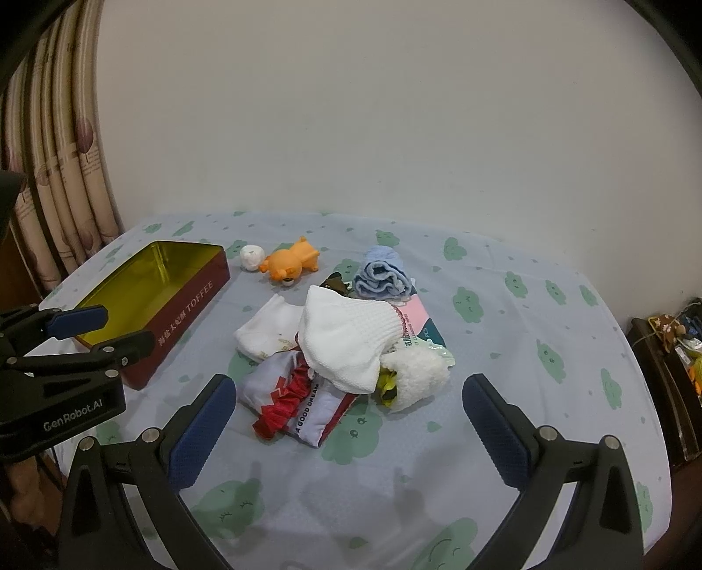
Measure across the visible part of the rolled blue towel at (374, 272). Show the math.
Physical size ≈ 5.3 cm
Edges: (356, 272), (404, 272)
Size in pixels = 404 - 356 = 48 px
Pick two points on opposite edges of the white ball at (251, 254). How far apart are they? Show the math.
Physical size ≈ 4.2 cm
Edges: (243, 269), (257, 245)
Size in pixels = sqrt((257 - 243)^2 + (269 - 245)^2) = 28 px
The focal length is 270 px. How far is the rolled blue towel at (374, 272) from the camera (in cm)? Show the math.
Distance from the camera = focal length * physical size / size in pixels = 270 * 5.3 / 48 = 29.8 cm
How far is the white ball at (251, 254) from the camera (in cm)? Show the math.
Distance from the camera = focal length * physical size / size in pixels = 270 * 4.2 / 28 = 40.5 cm
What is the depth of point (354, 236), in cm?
48.4
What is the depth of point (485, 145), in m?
0.393
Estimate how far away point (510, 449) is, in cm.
6.3
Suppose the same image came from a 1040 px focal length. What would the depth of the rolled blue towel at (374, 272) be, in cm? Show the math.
Distance from the camera = focal length * physical size / size in pixels = 1040 * 5.3 / 48 = 114.8 cm
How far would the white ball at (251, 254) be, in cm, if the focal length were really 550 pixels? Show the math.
Distance from the camera = focal length * physical size / size in pixels = 550 * 4.2 / 28 = 82.5 cm
